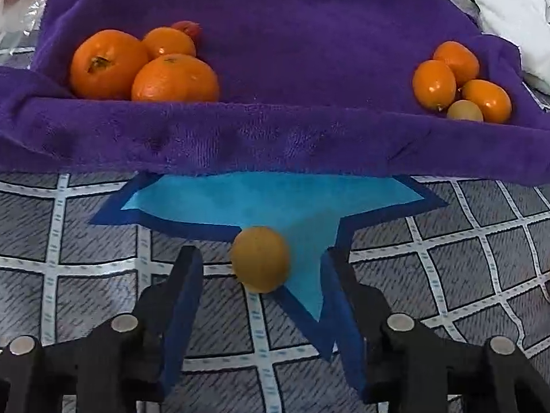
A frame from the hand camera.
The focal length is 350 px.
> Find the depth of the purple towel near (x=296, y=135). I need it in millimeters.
approximately 154 mm
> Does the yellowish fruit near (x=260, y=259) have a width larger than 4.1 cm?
no
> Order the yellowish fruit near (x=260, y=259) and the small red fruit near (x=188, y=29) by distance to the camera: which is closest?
the yellowish fruit
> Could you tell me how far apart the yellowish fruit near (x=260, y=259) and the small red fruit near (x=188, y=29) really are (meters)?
approximately 0.149 m
